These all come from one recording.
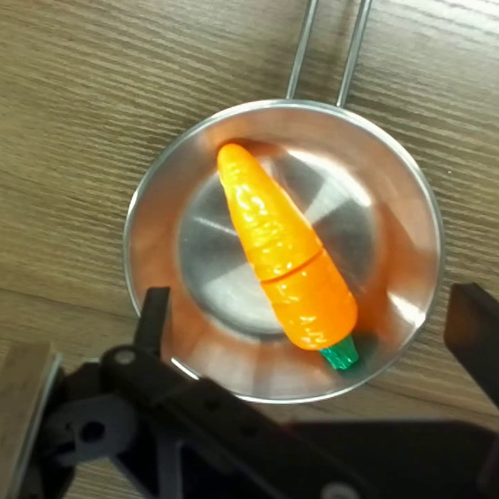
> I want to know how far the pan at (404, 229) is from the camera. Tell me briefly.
Close to 22.4 cm.
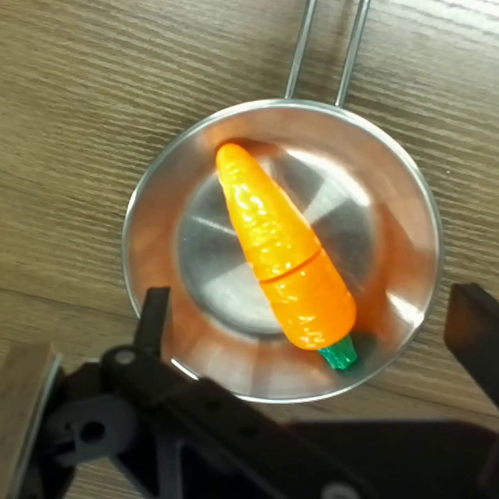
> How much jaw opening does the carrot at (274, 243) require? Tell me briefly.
Just about 3.2 cm.
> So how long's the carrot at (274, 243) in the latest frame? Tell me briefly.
About 11.5 cm, I think.
